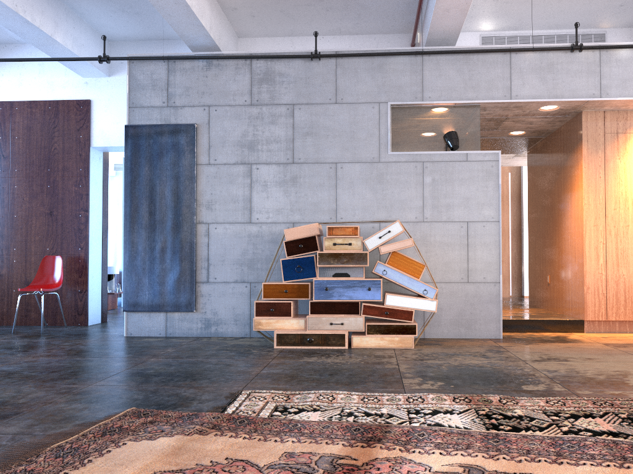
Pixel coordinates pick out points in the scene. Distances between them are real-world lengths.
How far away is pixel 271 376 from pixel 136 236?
318 centimetres

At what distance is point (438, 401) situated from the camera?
329 cm

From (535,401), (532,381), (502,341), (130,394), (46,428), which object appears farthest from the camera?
(502,341)

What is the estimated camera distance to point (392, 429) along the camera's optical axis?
268 cm

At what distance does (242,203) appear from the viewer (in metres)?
6.42

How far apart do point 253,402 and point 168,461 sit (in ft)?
3.28

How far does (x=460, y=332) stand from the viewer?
6228 millimetres

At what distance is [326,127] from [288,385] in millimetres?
3483

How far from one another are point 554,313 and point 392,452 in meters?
5.76

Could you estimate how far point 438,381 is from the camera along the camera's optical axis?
3975mm

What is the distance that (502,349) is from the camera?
545cm

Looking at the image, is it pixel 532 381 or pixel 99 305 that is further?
pixel 99 305

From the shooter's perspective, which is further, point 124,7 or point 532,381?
point 124,7

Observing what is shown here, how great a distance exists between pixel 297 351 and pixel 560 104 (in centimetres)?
417

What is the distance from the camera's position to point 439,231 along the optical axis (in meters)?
6.27

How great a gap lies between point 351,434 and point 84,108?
6783 millimetres

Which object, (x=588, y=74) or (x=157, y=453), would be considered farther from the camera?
(x=588, y=74)

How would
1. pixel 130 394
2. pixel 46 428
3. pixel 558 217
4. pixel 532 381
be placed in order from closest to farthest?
1. pixel 46 428
2. pixel 130 394
3. pixel 532 381
4. pixel 558 217

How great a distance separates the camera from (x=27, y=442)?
263cm

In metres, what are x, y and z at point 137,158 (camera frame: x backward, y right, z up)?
(-6.47, -2.39, 1.07)

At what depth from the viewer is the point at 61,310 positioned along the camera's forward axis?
285 inches

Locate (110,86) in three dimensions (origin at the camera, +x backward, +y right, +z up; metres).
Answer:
(-7.63, -3.19, 2.27)

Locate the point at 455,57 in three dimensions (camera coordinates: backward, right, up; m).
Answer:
(-6.32, 1.33, 2.22)
